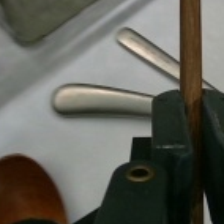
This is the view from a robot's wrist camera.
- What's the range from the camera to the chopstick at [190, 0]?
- About 9.3cm.
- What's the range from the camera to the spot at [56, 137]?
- 19.2cm.
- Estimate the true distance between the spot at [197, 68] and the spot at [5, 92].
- Around 13.6cm.
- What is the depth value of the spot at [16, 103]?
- It's 19.9cm away.
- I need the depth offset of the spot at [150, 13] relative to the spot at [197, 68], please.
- About 13.0cm further away.
